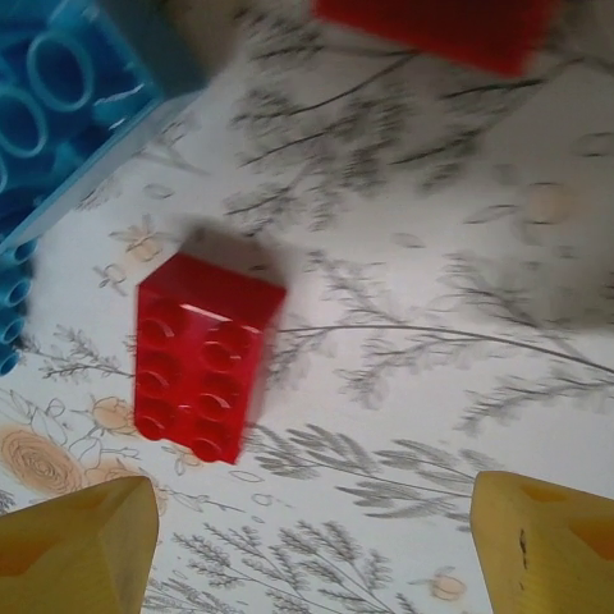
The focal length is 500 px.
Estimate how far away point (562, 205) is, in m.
0.099
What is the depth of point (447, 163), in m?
0.101
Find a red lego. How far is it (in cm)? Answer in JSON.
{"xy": [206, 316], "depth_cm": 11.3}
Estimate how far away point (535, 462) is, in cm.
13.2
